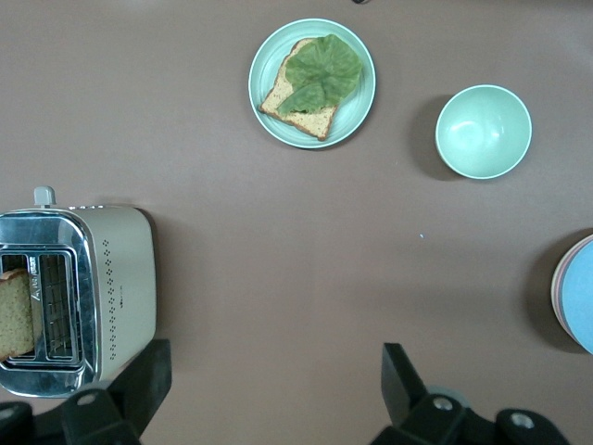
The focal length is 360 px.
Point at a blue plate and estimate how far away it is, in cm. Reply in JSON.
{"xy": [353, 110], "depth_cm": 57.1}
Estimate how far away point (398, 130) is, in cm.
57.7
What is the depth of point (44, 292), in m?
0.468
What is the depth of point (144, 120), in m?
0.609
